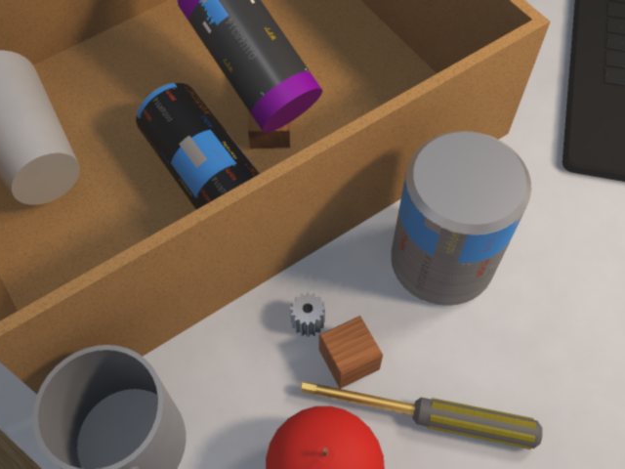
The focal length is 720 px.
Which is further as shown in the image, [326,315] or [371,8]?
[371,8]

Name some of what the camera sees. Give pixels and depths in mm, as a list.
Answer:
- can (457,216): 419 mm
- cup (13,125): 506 mm
- screwdriver (447,416): 455 mm
- gear (308,314): 484 mm

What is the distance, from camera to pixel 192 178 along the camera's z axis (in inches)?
20.01

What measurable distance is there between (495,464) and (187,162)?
0.947 feet

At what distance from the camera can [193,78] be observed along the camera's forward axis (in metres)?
0.613

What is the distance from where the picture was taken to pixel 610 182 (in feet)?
1.840

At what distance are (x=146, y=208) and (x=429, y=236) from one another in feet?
0.748

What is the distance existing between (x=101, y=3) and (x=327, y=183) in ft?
0.978

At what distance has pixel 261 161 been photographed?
22.42 inches

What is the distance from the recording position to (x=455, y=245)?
1.417 feet

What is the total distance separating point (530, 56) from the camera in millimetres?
501

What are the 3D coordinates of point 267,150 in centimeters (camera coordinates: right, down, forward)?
(-3.6, -6.7, 57.5)

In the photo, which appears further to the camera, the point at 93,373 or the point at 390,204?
the point at 390,204

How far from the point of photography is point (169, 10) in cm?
65.3

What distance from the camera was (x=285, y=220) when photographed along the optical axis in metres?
0.468

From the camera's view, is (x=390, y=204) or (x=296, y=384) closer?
(x=296, y=384)

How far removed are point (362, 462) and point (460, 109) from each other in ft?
0.804

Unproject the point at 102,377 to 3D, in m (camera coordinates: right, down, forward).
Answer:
(-0.133, 0.090, 0.448)
